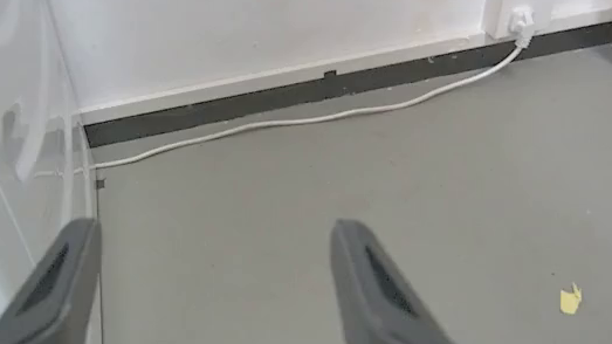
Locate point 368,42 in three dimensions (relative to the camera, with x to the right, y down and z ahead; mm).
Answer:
(89, -196, 913)

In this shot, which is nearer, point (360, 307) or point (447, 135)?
point (360, 307)

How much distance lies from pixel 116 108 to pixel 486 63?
59.5cm

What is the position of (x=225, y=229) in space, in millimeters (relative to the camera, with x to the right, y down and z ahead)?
(-105, 75, 734)

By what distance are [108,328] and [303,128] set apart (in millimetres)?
436

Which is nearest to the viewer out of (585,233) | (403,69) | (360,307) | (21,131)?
(360,307)

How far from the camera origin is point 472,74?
3.232 ft

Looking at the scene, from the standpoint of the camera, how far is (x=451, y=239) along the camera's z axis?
0.719 m

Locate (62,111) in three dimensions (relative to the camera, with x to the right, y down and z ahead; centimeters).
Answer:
(-28.8, -7.3, 64.6)

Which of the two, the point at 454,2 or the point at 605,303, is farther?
the point at 454,2

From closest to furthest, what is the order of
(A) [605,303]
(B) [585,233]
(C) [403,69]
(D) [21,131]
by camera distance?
(D) [21,131] < (A) [605,303] < (B) [585,233] < (C) [403,69]

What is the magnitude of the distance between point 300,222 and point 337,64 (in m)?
0.293

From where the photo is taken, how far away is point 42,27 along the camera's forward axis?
63.7cm

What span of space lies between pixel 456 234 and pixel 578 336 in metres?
0.169

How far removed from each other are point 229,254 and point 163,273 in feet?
0.281

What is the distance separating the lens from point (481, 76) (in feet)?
3.225

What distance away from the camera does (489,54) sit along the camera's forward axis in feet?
3.224

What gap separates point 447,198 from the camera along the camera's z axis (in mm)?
776

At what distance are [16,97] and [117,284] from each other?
0.307 metres

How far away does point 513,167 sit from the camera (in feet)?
2.682

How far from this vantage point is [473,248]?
70.8cm

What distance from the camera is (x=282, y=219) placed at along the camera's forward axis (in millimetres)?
747

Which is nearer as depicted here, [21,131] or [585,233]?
[21,131]
